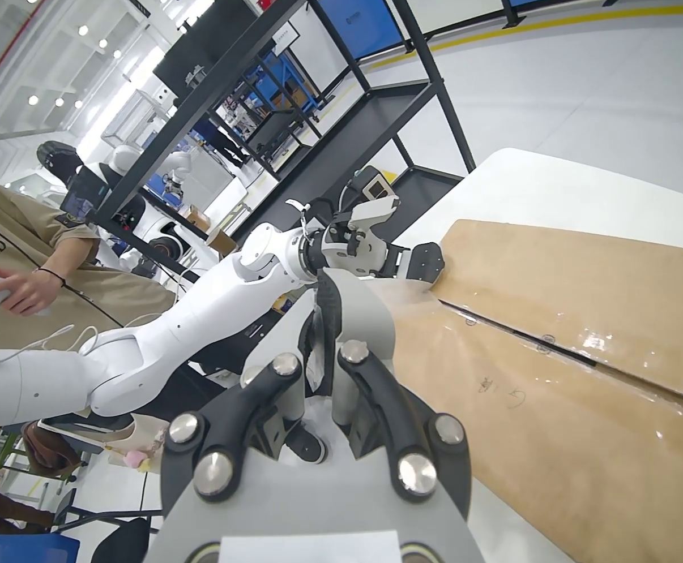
In this image, is the point at (372, 500) over 10 centimeters away from the camera? Reply YES or NO.
=> NO
Figure out the depth difference between the point at (280, 126) and the closer point at (269, 239)
Use cm.
=> 100.8 centimeters
What's the depth of the point at (422, 439) in this frame? Use cm.
=> 6.6 centimeters
Give me the range from the camera to the point at (424, 97). Use cm.
=> 66.6 centimeters
